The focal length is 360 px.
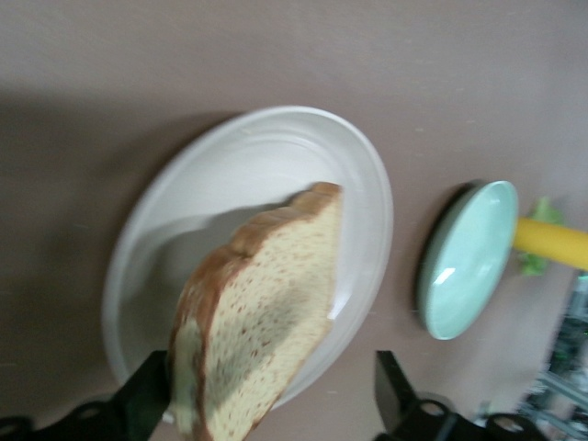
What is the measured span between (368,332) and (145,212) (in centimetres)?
26.9

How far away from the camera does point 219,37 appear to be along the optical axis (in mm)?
176

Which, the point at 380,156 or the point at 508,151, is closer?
the point at 380,156

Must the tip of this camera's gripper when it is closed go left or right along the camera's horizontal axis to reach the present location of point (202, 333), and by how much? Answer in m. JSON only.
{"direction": "left", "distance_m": 0.026}

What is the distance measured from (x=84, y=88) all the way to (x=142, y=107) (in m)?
0.024

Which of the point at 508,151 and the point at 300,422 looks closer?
the point at 300,422

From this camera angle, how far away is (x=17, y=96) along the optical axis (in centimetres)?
13.3

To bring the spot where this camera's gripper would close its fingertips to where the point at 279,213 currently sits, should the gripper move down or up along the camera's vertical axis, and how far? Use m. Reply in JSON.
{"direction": "up", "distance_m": 0.068}

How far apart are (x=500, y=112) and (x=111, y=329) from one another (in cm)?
44.1

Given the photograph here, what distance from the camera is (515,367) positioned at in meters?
0.948

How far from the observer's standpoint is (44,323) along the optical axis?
162 mm

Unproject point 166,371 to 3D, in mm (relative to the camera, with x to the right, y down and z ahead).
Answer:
(-53, 60, 145)

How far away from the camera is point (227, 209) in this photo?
0.647 feet

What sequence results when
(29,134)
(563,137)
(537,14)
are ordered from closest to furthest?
(29,134) → (537,14) → (563,137)

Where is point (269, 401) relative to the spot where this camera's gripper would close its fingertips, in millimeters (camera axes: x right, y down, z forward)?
(-4, 33, 26)

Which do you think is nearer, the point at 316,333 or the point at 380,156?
the point at 316,333

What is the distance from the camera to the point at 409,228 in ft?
1.147

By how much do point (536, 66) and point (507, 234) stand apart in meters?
0.213

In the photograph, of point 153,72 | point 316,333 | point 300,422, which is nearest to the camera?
point 153,72

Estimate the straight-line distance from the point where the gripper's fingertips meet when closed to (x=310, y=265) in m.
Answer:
0.052

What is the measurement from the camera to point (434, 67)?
0.979 ft

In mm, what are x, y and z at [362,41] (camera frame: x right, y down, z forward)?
(44, -122, 237)

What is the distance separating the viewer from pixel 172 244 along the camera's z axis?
18.0 cm

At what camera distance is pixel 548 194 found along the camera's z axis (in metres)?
0.647

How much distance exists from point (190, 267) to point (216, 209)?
3.4 centimetres

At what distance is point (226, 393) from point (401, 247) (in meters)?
0.244

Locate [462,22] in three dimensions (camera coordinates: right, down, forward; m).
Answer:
(0.144, -0.176, 0.307)
